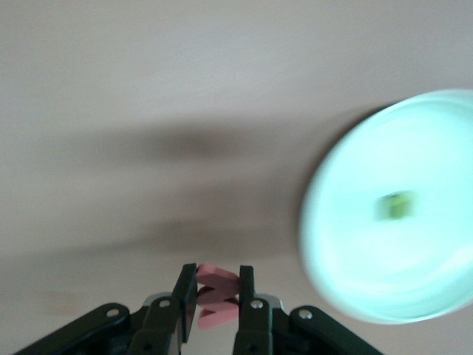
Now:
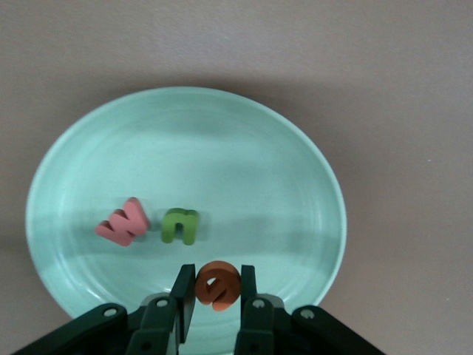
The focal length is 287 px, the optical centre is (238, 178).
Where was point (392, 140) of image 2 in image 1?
out of view
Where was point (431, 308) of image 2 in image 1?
out of view
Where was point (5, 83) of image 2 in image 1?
[256, 126]
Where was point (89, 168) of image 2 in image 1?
[325, 176]
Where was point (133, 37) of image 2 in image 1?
[344, 75]
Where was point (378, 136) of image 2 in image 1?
out of view
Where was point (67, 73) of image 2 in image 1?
[299, 110]
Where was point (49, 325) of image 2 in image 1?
hidden
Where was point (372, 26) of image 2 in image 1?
out of view
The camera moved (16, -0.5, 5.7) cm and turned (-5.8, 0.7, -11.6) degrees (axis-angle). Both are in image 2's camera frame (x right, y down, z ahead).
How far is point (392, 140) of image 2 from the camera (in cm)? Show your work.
In image 1: out of view, so can't triangulate
Depth ~ 19.1 cm
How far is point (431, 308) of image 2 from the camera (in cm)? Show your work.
In image 1: out of view, so can't triangulate
Depth ~ 24.2 cm
